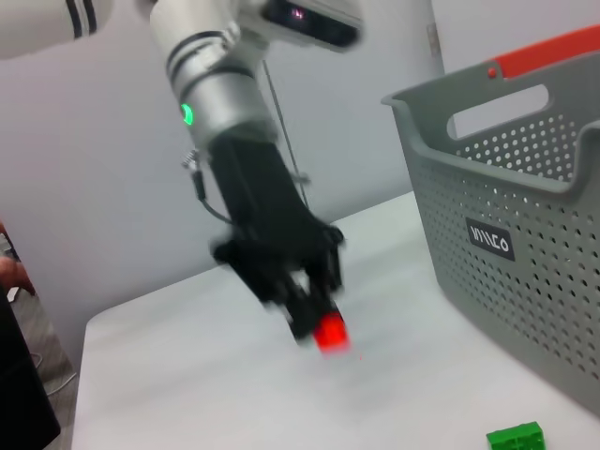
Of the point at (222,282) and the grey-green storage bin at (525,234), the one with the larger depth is the point at (222,282).
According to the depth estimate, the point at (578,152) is 26.7 centimeters from the camera.
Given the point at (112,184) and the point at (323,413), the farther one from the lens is the point at (112,184).
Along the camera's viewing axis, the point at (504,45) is 78.6 centimeters out.
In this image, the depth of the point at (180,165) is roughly 81.8 centimeters.
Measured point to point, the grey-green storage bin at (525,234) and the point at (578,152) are 8.6 centimeters apart.
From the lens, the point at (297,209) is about 39.9 centimeters away.
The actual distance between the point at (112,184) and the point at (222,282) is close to 21.2 centimeters.
